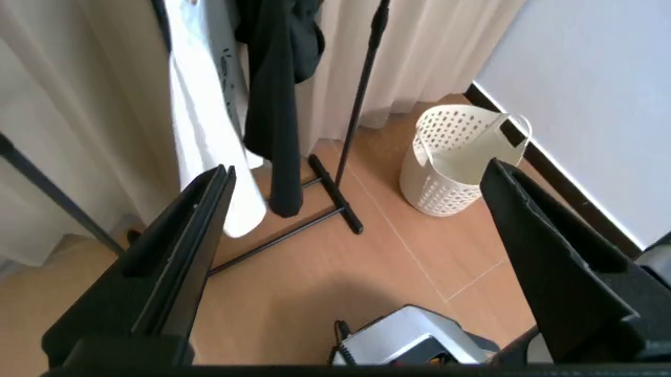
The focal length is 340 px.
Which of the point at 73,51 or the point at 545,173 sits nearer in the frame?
the point at 73,51

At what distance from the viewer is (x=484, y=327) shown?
1.232 meters

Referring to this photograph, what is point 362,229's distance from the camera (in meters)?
1.348

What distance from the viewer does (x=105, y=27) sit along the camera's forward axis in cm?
68.0

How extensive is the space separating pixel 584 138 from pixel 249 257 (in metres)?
1.423

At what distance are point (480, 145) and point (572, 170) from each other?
45.5 cm

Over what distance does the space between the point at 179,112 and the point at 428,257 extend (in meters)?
1.146

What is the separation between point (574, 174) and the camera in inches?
59.07

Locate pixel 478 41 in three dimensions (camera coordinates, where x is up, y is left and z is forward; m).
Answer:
(0.642, -0.624, 1.497)

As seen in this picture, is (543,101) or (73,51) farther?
(543,101)

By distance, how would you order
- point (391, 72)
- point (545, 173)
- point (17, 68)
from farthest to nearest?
point (545, 173) → point (391, 72) → point (17, 68)

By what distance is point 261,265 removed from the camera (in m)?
1.248

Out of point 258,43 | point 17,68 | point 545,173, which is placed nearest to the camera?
point 258,43

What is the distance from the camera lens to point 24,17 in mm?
559

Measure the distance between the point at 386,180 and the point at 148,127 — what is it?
939 mm

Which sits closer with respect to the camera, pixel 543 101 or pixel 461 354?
pixel 461 354

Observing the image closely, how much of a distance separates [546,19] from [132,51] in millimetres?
1480

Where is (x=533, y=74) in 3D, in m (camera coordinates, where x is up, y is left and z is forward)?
(0.495, -0.863, 1.497)

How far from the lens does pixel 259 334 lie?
1.132 m

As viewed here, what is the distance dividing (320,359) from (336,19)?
1.073m

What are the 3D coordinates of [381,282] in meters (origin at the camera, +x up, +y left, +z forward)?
(-0.352, -0.168, 1.271)

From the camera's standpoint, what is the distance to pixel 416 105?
175.7 centimetres

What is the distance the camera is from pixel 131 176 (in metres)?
0.997
